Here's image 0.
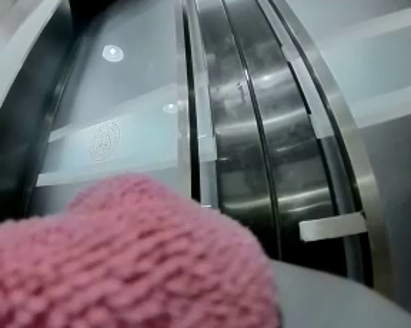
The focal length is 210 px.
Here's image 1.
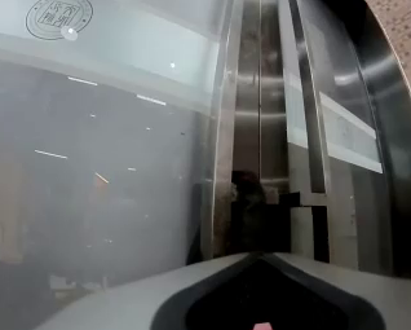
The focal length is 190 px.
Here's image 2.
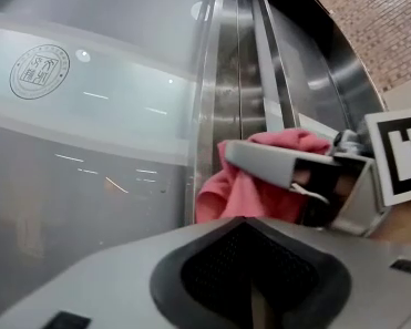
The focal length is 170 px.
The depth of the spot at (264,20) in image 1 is 504mm.
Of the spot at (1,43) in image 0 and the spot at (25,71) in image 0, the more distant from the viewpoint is the spot at (1,43) in image 0.
